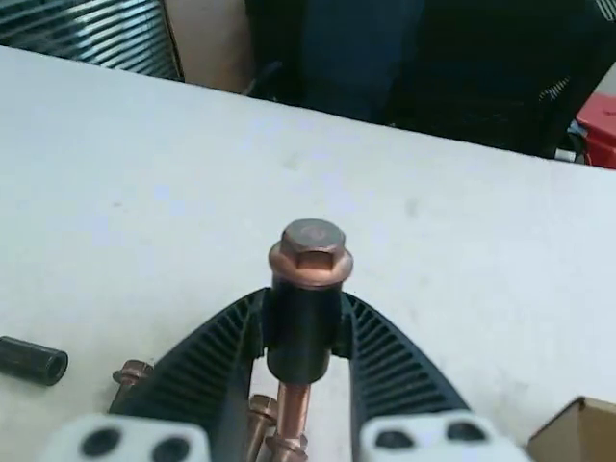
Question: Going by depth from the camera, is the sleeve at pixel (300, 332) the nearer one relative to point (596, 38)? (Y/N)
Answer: Y.

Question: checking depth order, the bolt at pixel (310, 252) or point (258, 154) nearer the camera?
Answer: The bolt at pixel (310, 252).

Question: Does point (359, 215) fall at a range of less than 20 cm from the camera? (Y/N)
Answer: N.

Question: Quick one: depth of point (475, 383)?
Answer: 23.7 cm.

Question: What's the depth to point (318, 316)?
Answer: 12.0 cm.

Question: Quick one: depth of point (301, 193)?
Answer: 34.8 cm.

